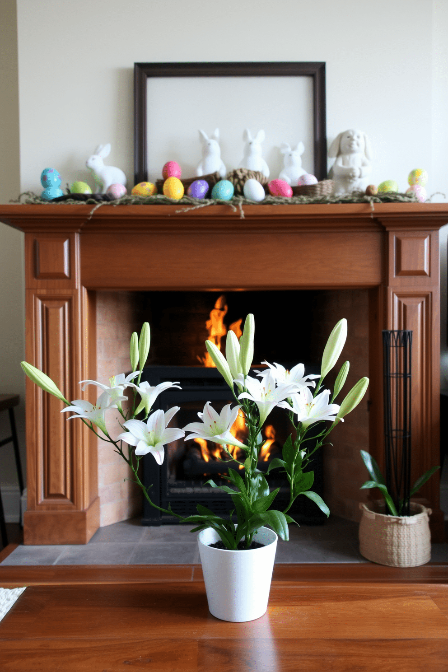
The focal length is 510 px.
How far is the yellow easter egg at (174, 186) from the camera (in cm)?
212.9
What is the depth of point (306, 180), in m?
2.199
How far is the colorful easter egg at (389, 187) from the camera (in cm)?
217.6
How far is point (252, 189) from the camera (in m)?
2.100
